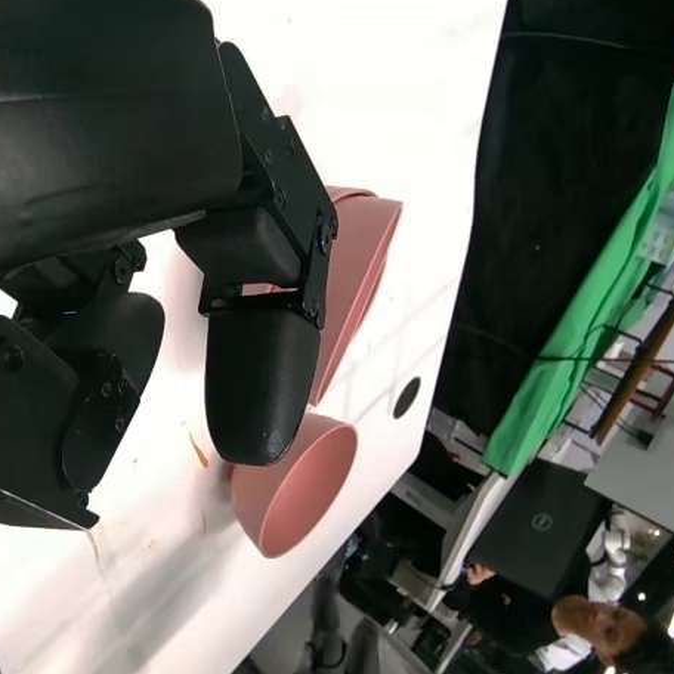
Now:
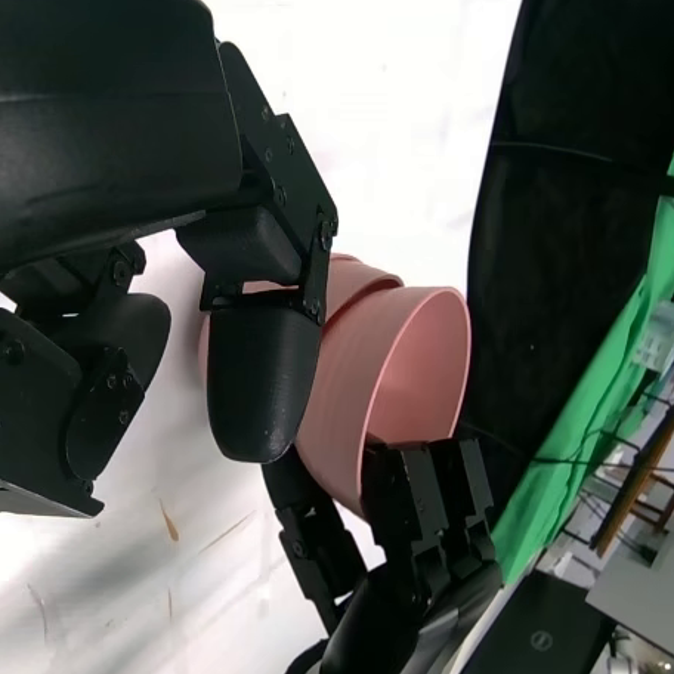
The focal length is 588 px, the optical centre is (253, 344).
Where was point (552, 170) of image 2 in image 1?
[561, 61]
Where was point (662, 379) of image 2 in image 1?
[667, 271]
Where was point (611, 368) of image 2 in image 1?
[616, 264]
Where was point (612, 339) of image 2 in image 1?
[619, 235]
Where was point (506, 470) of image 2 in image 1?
[509, 371]
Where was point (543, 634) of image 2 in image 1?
[543, 516]
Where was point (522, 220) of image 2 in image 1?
[529, 117]
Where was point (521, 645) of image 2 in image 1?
[522, 527]
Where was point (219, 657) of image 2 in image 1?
[249, 562]
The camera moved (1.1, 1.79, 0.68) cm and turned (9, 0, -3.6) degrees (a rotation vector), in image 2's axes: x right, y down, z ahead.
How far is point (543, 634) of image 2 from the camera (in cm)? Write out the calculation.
Same point in image 1: (543, 516)
Lens distortion: small
Corrected for the turn = (543, 516) rotated by (-9, 0, 3.6) degrees = (547, 642)
Shift in y = 642 − 634 = 8 px, too small to triangulate
Estimated depth ≈ 138.2 cm
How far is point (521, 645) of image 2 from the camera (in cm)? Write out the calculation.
Same point in image 1: (522, 527)
Lens distortion: small
Corrected for the turn = (522, 527) rotated by (-9, 0, 3.6) degrees = (524, 653)
Shift in y = 653 − 645 = 8 px, too small to triangulate
Estimated depth ≈ 137.1 cm
